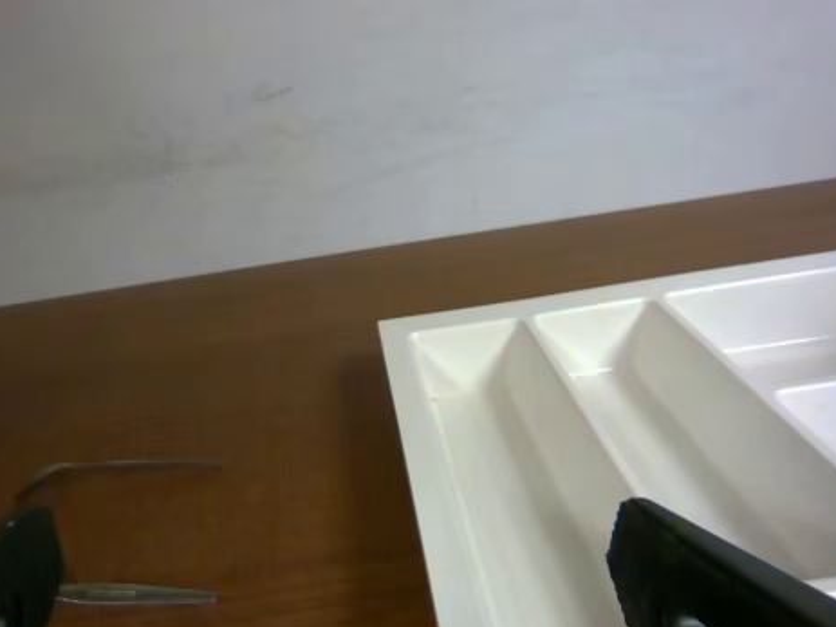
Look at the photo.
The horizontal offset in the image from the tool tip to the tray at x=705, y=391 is 19.7 cm right.
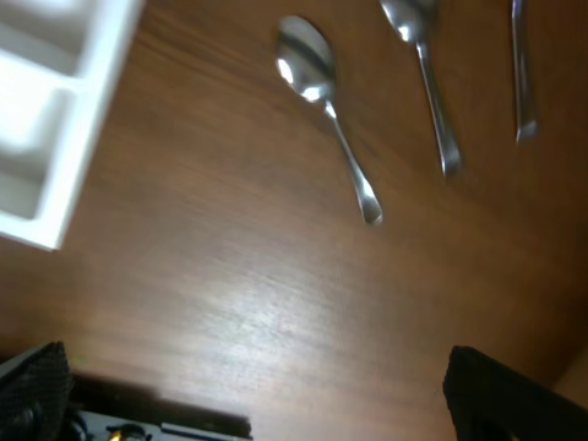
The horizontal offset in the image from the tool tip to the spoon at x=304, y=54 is 3.8 cm right.
